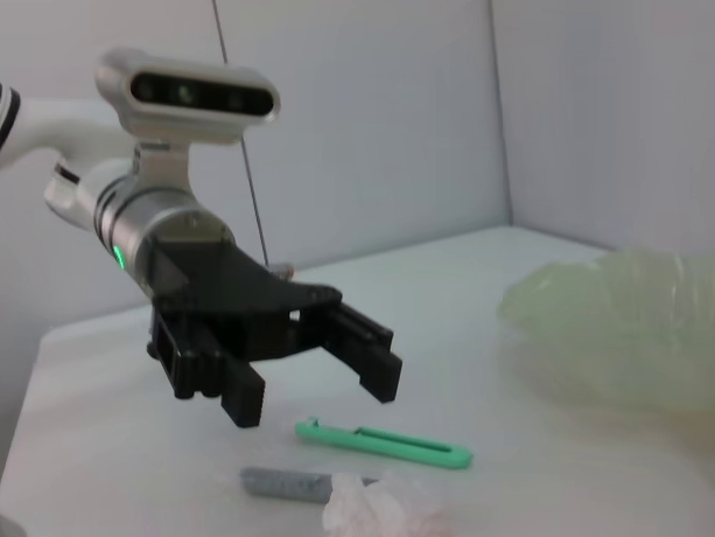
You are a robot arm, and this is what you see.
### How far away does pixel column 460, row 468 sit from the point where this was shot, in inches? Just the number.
15.7

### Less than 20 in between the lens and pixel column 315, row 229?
No.

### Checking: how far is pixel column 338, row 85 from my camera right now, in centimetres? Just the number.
87.1

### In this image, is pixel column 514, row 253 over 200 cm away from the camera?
No.

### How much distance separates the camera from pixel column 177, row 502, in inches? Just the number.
16.2

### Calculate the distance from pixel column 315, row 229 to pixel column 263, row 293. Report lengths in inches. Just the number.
22.7

